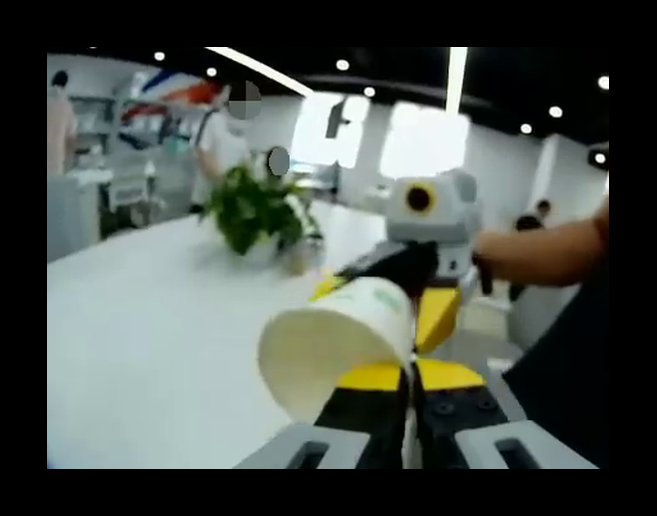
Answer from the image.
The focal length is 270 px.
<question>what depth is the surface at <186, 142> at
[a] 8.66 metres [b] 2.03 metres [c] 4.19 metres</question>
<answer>c</answer>
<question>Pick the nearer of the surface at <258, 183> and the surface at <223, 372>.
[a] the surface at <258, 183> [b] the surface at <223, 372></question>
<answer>b</answer>
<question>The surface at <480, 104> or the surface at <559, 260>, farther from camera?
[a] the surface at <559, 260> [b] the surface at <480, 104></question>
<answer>b</answer>
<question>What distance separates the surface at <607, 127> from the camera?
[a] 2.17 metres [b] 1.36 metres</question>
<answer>a</answer>
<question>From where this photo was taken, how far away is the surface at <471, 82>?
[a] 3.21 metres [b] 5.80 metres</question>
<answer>a</answer>
